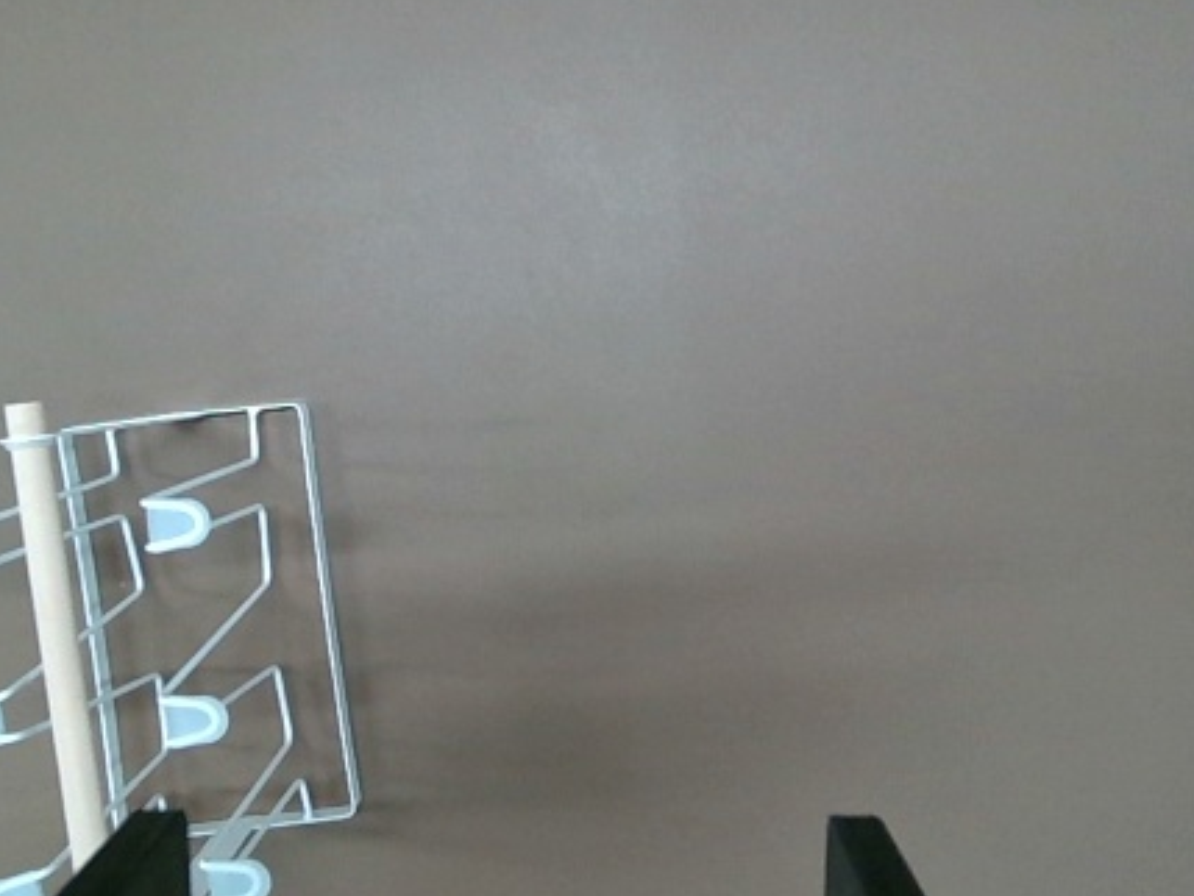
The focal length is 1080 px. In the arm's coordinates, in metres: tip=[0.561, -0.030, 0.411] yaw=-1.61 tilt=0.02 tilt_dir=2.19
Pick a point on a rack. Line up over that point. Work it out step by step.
Rack: at (318, 605)
Where the gripper would land: (573, 466)
Offset right in the image ~ -0.137 m
Offset up in the image ~ -0.072 m
Image right, in the arm's axes = (cos(yaw), sin(yaw)) = (cos(-1.61), sin(-1.61)) = (-0.039, -0.999)
Image up, in the arm's axes = (-sin(yaw), cos(yaw)) = (0.999, -0.039)
Move = offset right * image right + offset up * image up = -0.137 * (-0.039, -0.999) + (-0.072) * (0.999, -0.039) = (-0.067, 0.140) m
Goal = tip + move = (0.561, -0.030) + (-0.067, 0.140) = (0.494, 0.110) m
Length of the move = sqrt((-0.067)**2 + 0.140**2) = 0.155 m
Lined up before moving (within 0.02 m)? 0.155 >= 0.02, so no
